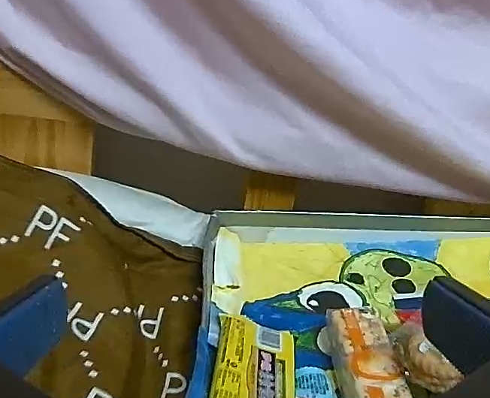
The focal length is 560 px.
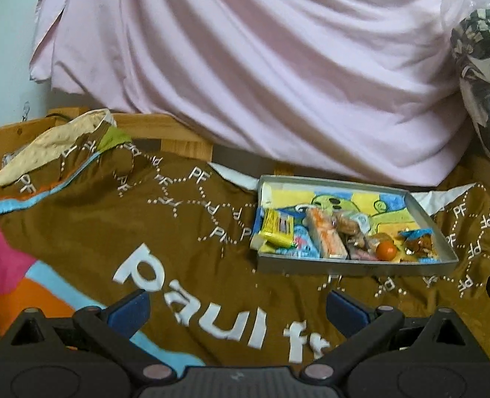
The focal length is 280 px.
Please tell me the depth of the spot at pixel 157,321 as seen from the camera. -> About 228 mm
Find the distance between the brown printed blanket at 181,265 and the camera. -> About 328 mm
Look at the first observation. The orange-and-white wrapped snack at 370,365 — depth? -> About 341 mm
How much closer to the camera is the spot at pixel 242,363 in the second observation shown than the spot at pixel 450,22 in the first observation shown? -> 281 mm
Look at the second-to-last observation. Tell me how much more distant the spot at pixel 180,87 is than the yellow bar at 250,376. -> About 111 mm
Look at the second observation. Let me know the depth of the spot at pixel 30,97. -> About 597 mm
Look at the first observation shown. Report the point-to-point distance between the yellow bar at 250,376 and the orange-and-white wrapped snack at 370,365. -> About 77 mm
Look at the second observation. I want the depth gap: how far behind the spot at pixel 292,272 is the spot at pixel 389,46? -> About 177 mm
